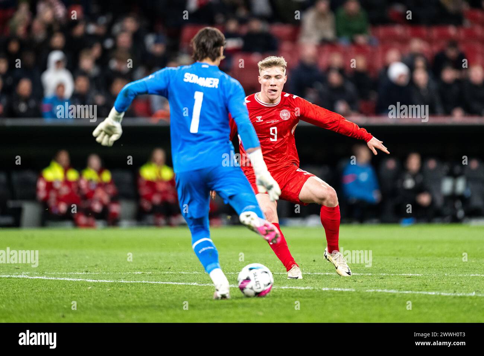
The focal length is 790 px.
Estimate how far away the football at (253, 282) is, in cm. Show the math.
Edge pixels: (237, 280), (273, 280)
Real size ≈ 29.2 cm
Size in pixels = 273 - 237 = 36 px
Distance from the camera = focal length × real size / size in pixels = 790 × 29.2 / 36 = 640.8 cm
